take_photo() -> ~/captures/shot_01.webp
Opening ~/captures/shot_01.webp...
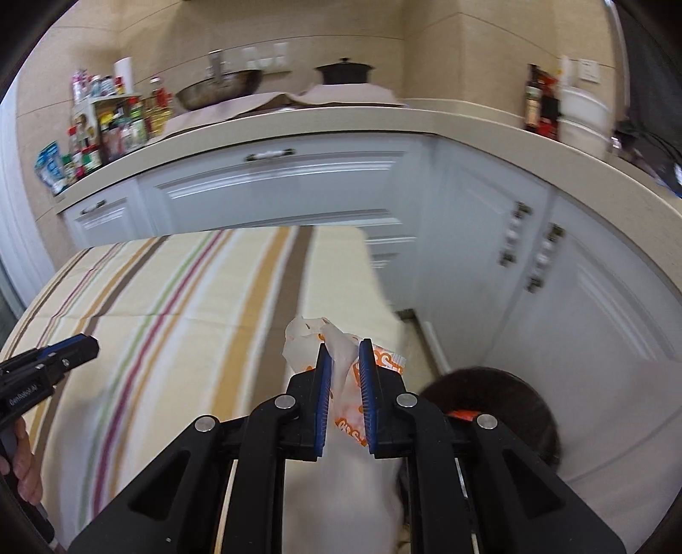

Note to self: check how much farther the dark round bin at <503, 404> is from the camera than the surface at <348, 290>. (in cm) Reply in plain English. 8.7cm farther.
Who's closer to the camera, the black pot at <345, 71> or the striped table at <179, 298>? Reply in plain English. The striped table is the nearer one.
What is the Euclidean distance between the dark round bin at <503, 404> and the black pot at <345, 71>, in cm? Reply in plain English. About 97.2cm, straight-line.
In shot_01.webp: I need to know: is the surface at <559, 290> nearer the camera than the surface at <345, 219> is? yes
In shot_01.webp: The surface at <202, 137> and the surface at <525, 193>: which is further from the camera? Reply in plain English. The surface at <202, 137>.
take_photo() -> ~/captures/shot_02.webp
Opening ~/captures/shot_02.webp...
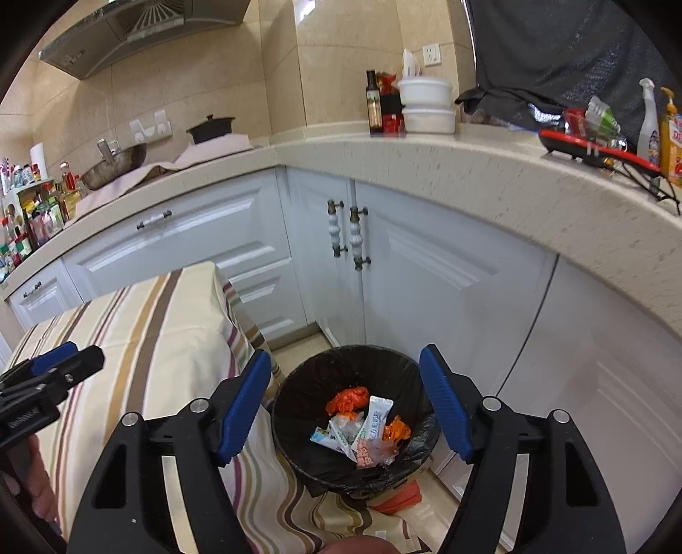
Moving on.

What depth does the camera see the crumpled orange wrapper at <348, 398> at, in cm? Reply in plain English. The camera is 47.8cm from the crumpled orange wrapper at <348, 398>.
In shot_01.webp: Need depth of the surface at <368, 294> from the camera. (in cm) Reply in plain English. Roughly 27.2cm from the viewpoint.
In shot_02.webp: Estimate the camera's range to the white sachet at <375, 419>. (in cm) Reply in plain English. It's 41.6cm away.
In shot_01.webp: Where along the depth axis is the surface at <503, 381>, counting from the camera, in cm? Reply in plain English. 36.6cm, roughly.
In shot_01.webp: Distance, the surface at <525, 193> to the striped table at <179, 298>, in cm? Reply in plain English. roughly 51.9cm
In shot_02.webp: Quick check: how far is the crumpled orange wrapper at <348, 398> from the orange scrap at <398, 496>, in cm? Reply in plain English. Roughly 30.4cm in a straight line.
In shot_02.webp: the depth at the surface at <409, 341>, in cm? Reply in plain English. Close to 44.3cm.
